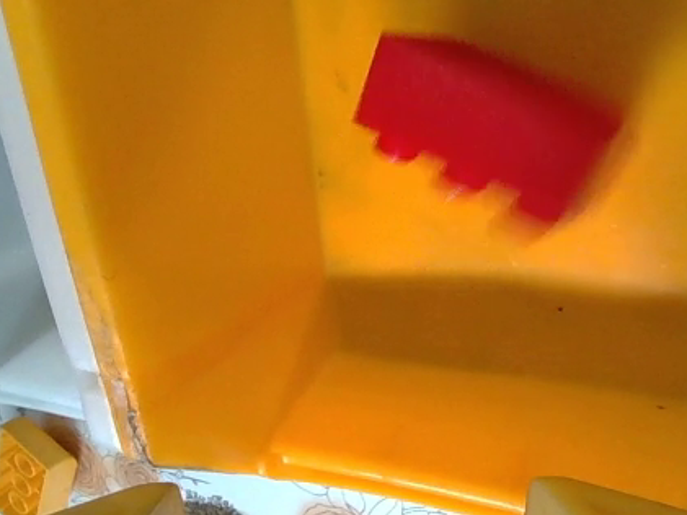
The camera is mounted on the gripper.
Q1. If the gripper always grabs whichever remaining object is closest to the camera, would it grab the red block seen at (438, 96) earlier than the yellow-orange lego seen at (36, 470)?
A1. yes

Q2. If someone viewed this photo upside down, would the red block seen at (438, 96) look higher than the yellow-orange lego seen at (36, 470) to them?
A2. no

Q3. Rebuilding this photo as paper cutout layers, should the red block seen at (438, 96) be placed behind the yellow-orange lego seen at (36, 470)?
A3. no

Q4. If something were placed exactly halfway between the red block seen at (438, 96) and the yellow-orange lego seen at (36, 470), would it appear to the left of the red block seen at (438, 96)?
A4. yes

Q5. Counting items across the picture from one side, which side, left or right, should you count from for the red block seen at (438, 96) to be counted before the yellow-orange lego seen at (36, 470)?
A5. right

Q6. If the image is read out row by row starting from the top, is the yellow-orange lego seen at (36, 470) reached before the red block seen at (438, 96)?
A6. no

